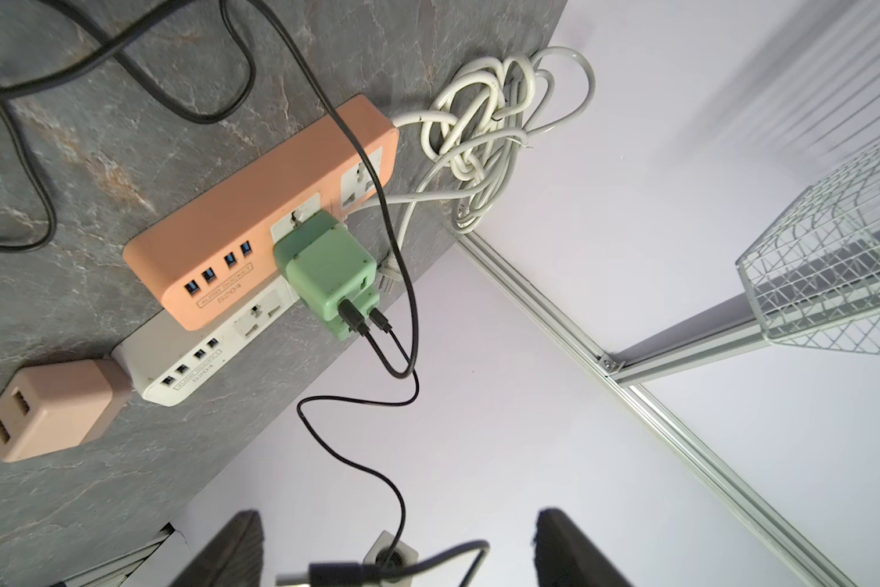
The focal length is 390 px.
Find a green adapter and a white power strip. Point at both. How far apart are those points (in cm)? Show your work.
Green adapter: pixel (324, 262), depth ≈ 21.7 cm
White power strip: pixel (170, 357), depth ≈ 22.9 cm
Offset across the image ≈ 10.5 cm
Depth offset = 22.9 - 21.7 = 1.2 cm
Distance = √(offset across the image² + depth offset²) = √(10.5² + 1.2²) = 10.6 cm
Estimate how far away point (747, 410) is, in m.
0.60
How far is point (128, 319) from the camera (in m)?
0.22
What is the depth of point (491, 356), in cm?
76.0
